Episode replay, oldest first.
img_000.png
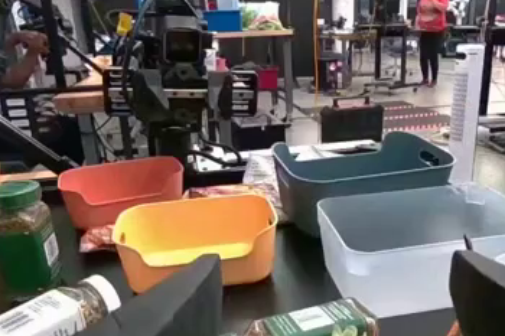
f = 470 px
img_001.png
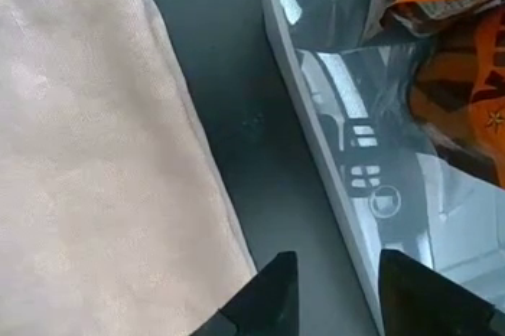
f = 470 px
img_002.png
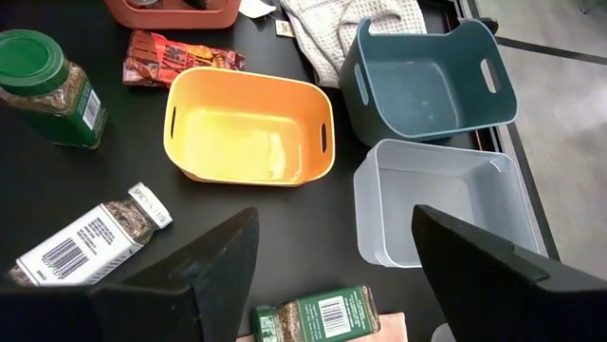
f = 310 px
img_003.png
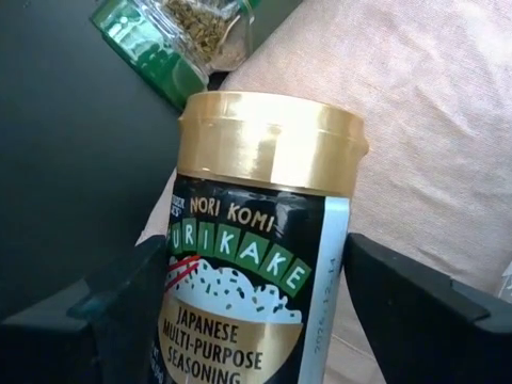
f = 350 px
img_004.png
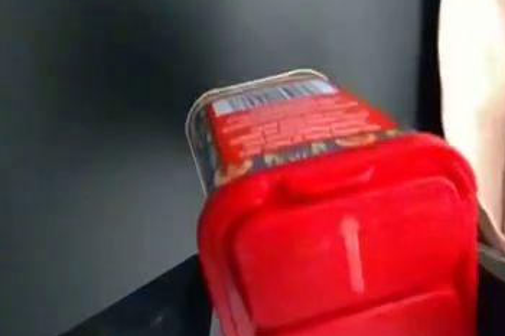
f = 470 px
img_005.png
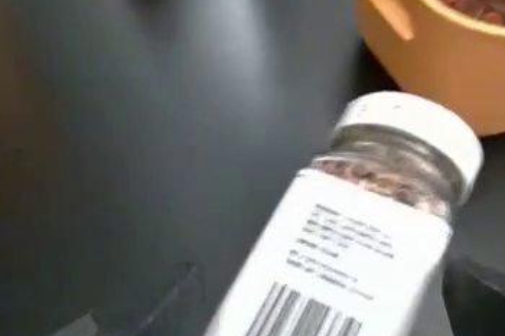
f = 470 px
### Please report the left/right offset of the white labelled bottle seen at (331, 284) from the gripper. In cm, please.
0.1 cm to the left

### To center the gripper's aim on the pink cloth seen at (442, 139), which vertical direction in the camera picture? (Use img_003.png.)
Up

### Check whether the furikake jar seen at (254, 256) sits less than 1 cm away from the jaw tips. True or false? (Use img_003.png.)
False

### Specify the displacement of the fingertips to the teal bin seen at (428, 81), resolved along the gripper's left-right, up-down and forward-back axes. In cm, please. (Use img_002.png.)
17.2 cm to the right, 2.1 cm up, 37.0 cm forward

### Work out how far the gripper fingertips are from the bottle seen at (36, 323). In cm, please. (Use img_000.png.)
29.9 cm

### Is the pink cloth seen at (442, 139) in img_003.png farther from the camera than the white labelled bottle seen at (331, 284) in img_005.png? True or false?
True

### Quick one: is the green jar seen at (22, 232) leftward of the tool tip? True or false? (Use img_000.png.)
True

